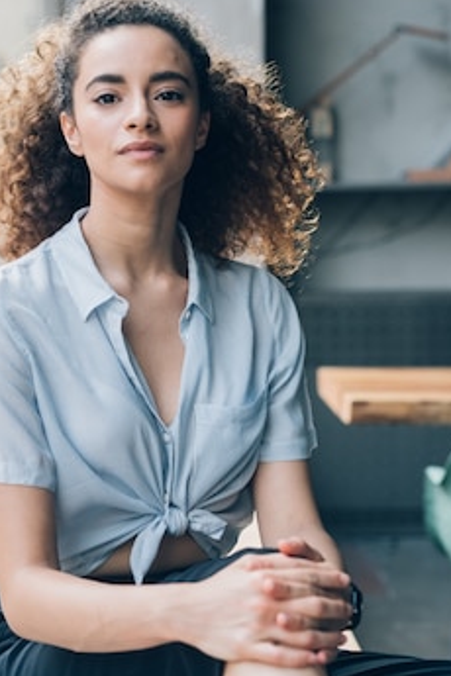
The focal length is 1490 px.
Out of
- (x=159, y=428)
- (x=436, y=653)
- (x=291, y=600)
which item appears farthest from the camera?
(x=436, y=653)

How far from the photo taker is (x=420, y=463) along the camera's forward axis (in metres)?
5.40

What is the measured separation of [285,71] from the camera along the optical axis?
212 inches

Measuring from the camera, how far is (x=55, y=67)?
81.2 inches

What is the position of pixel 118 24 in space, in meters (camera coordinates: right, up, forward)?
(-0.14, 0.41, 1.95)

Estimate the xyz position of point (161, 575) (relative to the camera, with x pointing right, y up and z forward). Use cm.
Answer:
(-8, -30, 190)

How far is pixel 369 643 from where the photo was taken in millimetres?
3845

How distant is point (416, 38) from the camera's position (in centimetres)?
541

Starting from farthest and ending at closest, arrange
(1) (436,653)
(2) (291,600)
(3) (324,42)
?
(3) (324,42) > (1) (436,653) > (2) (291,600)

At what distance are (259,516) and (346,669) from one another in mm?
245

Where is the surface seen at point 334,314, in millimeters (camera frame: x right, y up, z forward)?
(397, 86, 5430)

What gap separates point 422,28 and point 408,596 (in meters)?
2.13

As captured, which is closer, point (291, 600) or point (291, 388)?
point (291, 600)

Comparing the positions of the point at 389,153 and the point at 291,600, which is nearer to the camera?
the point at 291,600

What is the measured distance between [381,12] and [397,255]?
2.87 feet

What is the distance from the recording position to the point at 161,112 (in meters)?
1.91

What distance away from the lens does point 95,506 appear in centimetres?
185

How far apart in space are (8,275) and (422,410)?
1.59 metres

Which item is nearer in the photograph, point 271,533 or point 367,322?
point 271,533

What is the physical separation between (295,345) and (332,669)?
441 millimetres

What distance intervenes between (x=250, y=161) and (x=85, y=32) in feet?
1.16

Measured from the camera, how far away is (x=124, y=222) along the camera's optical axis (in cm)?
197

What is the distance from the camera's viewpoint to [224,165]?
7.29 feet
